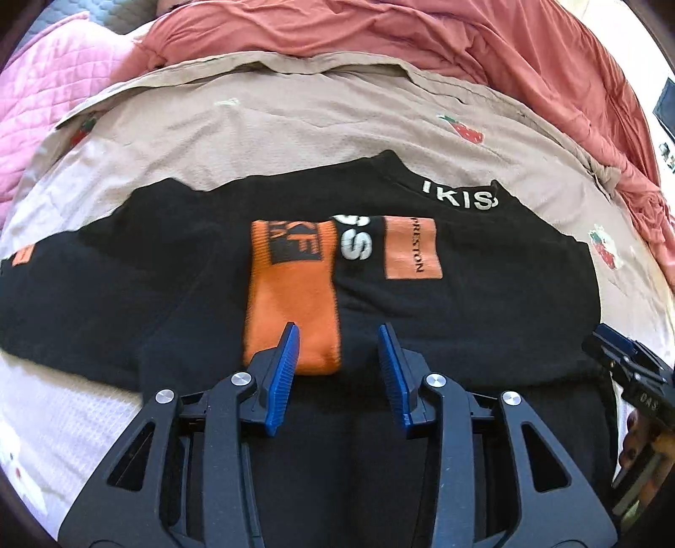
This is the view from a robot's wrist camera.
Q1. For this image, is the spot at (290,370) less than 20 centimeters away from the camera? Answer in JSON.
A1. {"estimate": true}

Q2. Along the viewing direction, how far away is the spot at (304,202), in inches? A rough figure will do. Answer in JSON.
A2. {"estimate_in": 7}

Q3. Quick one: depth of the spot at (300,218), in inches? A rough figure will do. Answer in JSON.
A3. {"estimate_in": 7}

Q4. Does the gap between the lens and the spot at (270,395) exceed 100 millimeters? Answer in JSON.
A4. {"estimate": false}

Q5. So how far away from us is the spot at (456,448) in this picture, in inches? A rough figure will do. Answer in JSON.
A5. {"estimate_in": 2}

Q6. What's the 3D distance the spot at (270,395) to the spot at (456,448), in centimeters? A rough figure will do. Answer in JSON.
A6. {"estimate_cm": 6}

